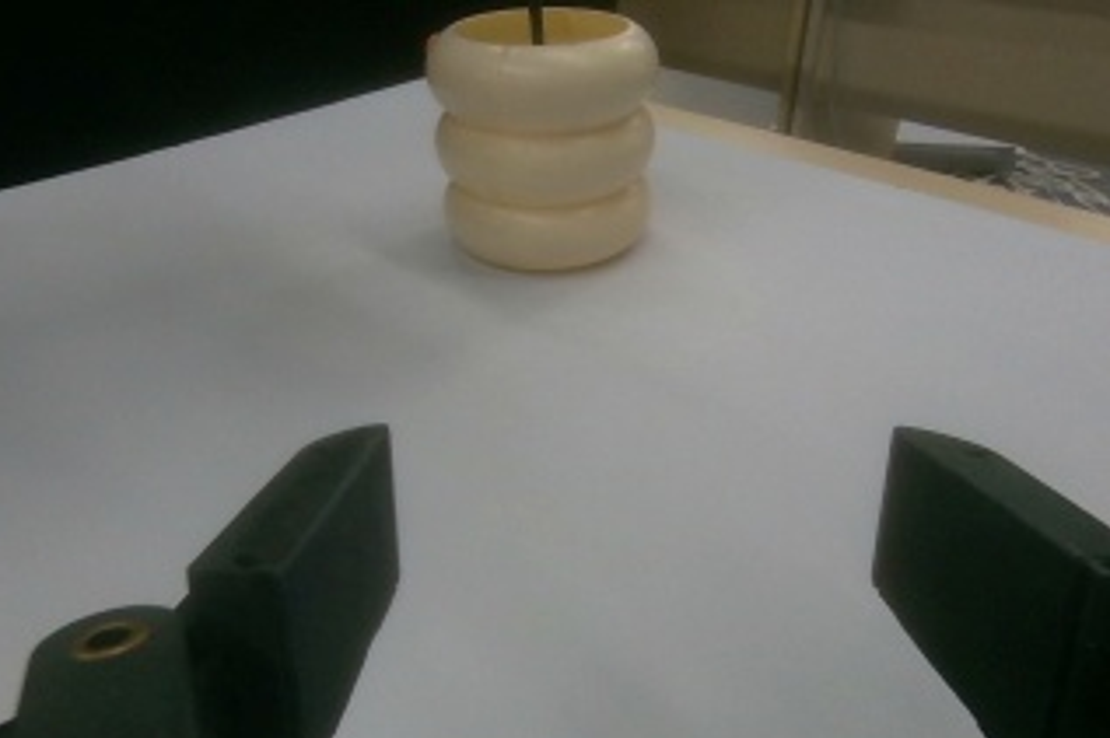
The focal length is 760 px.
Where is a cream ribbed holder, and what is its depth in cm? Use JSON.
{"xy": [544, 141], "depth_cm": 31.8}
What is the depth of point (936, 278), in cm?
35.4
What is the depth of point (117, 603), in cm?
21.3
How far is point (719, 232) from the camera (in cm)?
39.3
